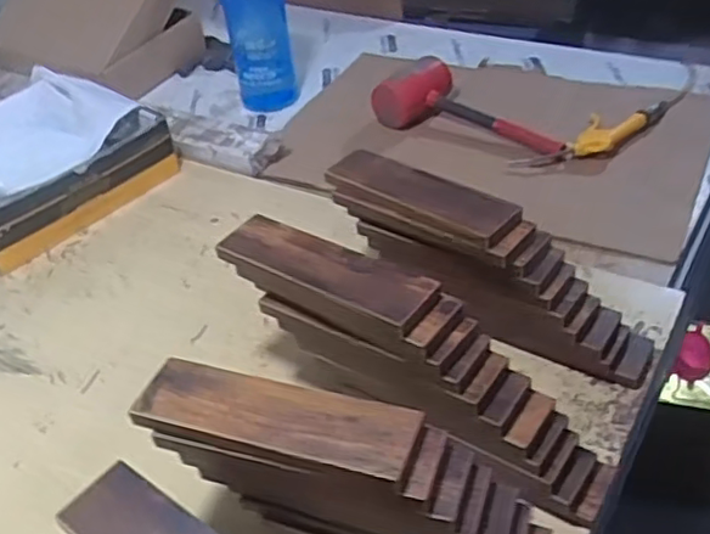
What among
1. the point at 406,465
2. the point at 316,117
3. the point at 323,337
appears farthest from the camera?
the point at 316,117

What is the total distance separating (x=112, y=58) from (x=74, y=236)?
2.364 ft

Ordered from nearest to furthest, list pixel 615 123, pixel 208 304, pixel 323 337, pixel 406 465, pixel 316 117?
1. pixel 406 465
2. pixel 323 337
3. pixel 208 304
4. pixel 615 123
5. pixel 316 117

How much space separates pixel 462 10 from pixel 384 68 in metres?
1.05

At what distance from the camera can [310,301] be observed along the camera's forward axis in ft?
2.28

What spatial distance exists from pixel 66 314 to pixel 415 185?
475 millimetres

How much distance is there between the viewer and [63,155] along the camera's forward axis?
106.7 cm

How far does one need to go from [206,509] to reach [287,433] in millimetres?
183

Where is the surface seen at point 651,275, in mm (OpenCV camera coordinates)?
(352, 10, 910)

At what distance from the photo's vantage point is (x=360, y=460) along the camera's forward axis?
1.713 ft

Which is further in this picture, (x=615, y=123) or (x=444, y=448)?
(x=615, y=123)

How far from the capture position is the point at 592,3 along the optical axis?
206.2cm

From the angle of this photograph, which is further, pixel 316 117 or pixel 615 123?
pixel 316 117

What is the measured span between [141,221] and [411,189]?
0.47 metres

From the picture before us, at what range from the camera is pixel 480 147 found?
118.6cm

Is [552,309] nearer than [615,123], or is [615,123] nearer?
[552,309]

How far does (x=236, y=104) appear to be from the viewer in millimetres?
1472

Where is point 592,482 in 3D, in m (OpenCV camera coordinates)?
(0.206, 0.186, 0.662)

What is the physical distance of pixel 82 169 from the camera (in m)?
1.04

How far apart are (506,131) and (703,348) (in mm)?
699

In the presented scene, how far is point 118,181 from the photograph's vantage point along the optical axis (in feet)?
3.65

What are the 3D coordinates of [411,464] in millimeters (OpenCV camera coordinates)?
(38, 134, 518)

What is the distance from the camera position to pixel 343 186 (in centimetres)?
83.5
